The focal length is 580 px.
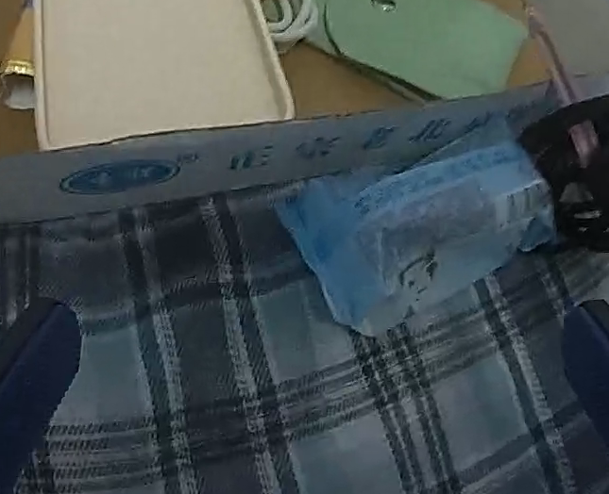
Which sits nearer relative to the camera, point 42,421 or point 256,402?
point 42,421

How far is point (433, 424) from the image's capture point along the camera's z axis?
15.0cm

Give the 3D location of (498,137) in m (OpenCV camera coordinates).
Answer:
(0.057, -0.031, 0.163)

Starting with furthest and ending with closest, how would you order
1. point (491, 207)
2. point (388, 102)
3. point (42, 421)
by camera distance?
1. point (388, 102)
2. point (491, 207)
3. point (42, 421)

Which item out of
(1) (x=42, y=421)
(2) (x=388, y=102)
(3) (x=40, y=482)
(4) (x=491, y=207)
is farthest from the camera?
(2) (x=388, y=102)

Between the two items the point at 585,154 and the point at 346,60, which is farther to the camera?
the point at 346,60

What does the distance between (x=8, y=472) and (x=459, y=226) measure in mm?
114

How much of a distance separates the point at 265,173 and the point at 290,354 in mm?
50

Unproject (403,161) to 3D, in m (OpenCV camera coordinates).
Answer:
(0.032, -0.027, 0.183)

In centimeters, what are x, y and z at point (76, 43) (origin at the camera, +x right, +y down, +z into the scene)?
(-6.9, -5.8, 15.7)

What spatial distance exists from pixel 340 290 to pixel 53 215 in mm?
80

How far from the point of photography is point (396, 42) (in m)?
0.198

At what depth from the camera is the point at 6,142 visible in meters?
0.160

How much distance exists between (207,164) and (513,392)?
0.107 m

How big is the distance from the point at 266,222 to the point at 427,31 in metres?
0.100

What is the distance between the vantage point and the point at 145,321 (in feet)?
0.489

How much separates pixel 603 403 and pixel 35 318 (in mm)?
100

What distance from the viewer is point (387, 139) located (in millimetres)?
164

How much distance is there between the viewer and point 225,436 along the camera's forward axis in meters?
0.140

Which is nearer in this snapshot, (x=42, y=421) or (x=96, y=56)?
(x=42, y=421)

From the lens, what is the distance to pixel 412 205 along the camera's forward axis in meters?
0.141

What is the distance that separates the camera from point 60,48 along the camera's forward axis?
155 mm

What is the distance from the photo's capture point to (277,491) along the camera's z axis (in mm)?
137
